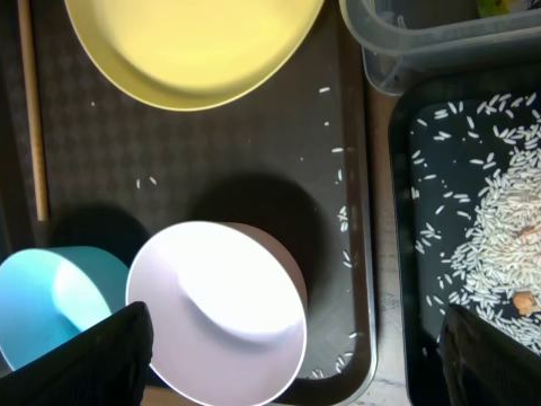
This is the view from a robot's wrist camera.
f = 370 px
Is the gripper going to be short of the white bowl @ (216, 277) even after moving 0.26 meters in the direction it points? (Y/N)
N
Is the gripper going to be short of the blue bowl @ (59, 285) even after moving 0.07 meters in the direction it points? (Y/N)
Y
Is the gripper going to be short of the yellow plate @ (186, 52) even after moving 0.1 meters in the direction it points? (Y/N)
Y
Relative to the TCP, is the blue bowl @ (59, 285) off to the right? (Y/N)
N
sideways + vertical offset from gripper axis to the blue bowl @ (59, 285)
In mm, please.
left 193 millimeters, then down 117 millimeters
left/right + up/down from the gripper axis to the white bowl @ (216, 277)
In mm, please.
left 54 millimeters, then down 87 millimeters
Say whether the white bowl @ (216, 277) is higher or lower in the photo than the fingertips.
higher
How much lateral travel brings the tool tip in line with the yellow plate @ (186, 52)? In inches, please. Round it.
left 3 inches
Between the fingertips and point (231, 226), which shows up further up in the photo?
point (231, 226)
